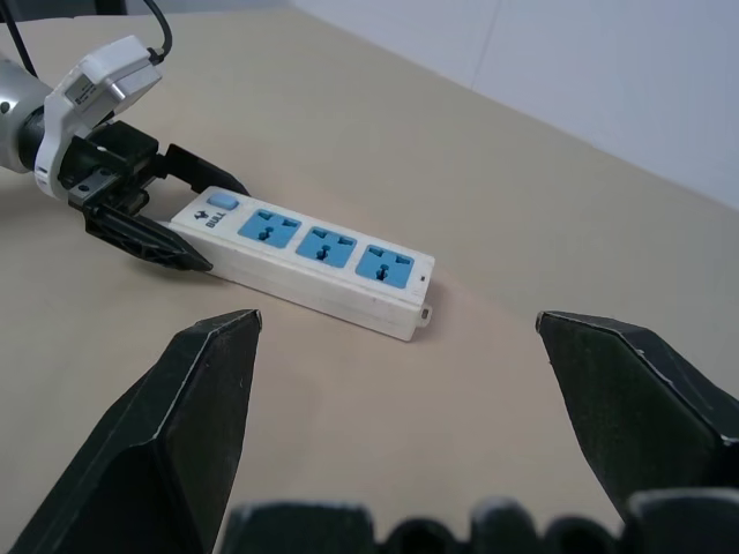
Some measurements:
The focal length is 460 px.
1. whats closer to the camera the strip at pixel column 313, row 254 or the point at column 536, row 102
The strip at pixel column 313, row 254.
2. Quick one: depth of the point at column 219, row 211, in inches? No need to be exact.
About 12 in.
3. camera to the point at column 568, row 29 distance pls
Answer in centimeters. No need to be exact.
About 58 cm.
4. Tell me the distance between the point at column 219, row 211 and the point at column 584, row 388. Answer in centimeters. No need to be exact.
About 28 cm.
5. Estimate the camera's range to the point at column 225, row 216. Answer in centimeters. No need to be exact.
About 31 cm.
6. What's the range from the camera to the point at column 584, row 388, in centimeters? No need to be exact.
About 8 cm.
